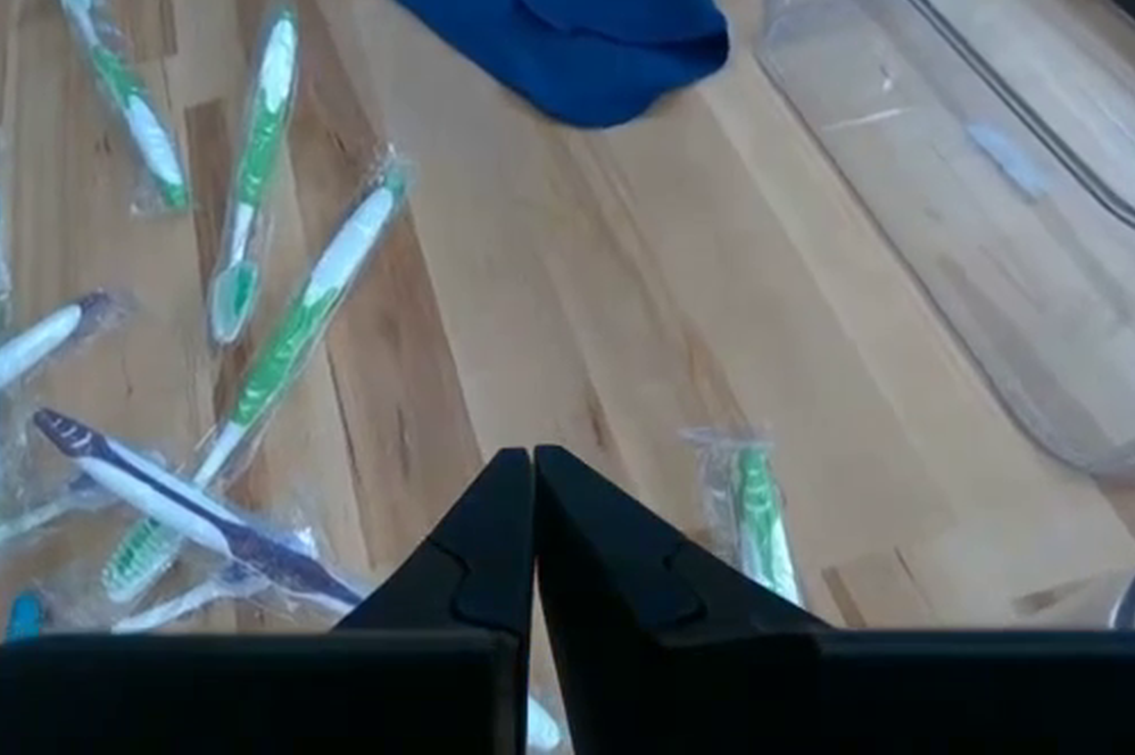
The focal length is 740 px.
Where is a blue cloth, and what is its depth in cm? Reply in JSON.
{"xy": [581, 14], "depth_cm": 33.7}
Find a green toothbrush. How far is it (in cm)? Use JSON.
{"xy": [267, 114], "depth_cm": 32.5}
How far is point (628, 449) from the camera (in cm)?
23.8
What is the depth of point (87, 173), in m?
0.322
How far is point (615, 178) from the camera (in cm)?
29.4
